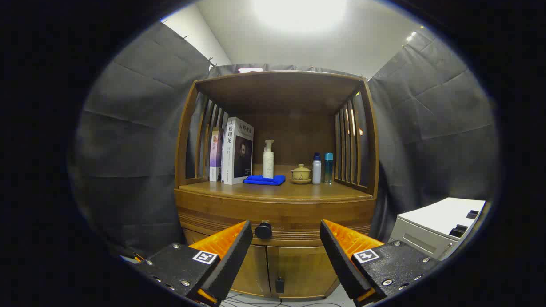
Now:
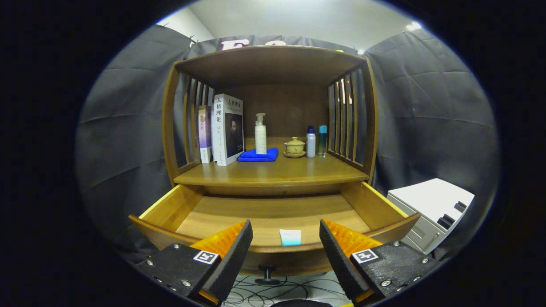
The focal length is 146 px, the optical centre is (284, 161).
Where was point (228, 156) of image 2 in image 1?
[235, 176]
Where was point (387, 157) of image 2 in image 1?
[398, 186]
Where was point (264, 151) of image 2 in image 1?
[270, 176]
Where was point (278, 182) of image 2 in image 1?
[279, 200]
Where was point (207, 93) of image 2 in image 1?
[222, 117]
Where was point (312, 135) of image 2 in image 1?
[317, 162]
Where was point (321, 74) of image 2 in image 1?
[327, 100]
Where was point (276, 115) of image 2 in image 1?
[285, 143]
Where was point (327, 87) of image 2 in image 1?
[333, 116]
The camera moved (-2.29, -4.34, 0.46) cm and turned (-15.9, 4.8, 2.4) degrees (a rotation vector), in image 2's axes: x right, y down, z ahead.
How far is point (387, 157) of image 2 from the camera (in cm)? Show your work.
Same point in image 1: (398, 186)
Lens distortion: too large to triangulate
Depth: about 96.5 cm
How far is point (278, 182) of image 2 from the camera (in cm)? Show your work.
Same point in image 1: (279, 200)
Lens distortion: too large to triangulate
Depth: about 32.0 cm
